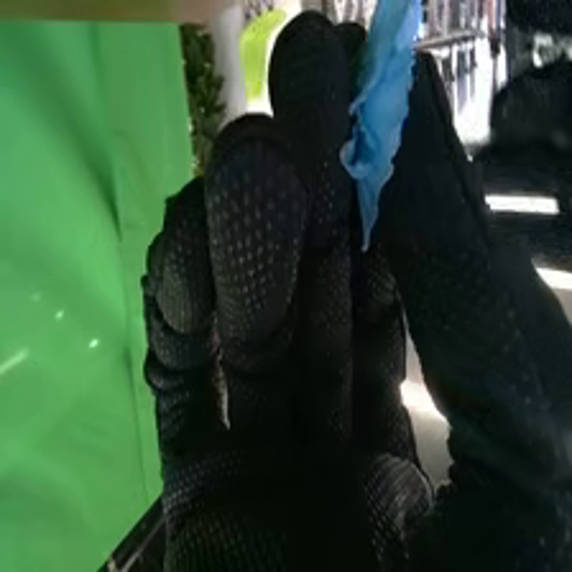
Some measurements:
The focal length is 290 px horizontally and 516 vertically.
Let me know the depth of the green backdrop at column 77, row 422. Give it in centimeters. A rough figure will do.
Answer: Approximately 107 cm.
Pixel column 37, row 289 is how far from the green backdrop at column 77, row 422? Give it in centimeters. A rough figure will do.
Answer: Around 31 cm, point to point.
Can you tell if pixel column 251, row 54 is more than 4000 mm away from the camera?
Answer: No
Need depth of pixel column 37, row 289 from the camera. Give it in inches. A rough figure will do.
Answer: Depth: 37 in.
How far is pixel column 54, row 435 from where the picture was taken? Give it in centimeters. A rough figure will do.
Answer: Approximately 102 cm.
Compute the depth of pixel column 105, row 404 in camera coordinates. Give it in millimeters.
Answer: It's roughly 1131 mm from the lens.
